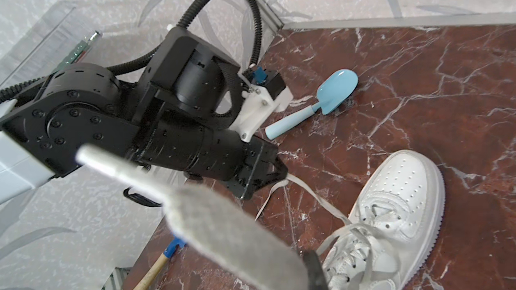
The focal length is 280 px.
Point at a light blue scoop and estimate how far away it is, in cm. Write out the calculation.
Pixel: (336, 89)
Endpoints: (278, 136), (355, 73)
Size in the image = sqrt((355 - 278)^2 + (136 - 73)^2) = 99 px
Real size ≈ 18.5 cm
Distance from the camera = focal length * real size / size in the image = 280 * 18.5 / 99 = 52.3 cm
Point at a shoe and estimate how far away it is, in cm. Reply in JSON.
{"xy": [379, 252], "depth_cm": 27.6}
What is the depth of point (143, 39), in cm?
64.1
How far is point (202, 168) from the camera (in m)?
0.298
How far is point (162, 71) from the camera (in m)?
0.242
